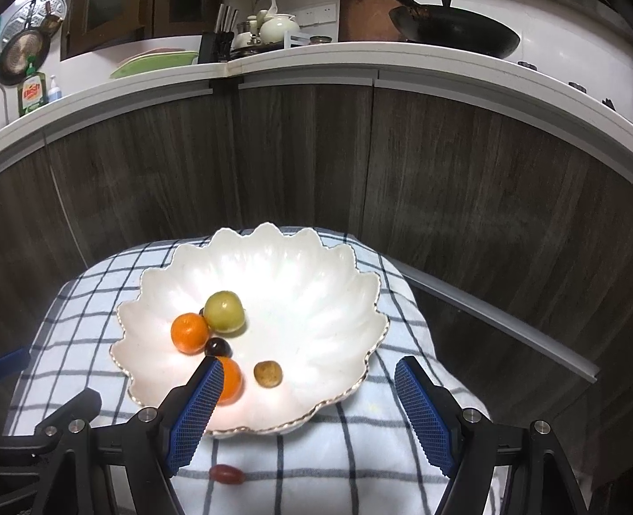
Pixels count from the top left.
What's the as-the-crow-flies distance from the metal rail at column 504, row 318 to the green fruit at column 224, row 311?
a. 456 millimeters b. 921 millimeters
a. 456 millimeters
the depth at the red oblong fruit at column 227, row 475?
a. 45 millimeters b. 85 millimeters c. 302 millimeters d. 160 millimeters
d. 160 millimeters
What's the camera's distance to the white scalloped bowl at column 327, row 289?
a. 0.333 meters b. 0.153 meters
a. 0.333 meters
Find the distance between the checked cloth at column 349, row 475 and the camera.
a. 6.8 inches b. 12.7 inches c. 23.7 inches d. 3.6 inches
a. 6.8 inches
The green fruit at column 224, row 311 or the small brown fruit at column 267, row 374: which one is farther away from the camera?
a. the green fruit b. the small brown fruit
a. the green fruit
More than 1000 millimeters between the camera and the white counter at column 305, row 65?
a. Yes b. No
b. No
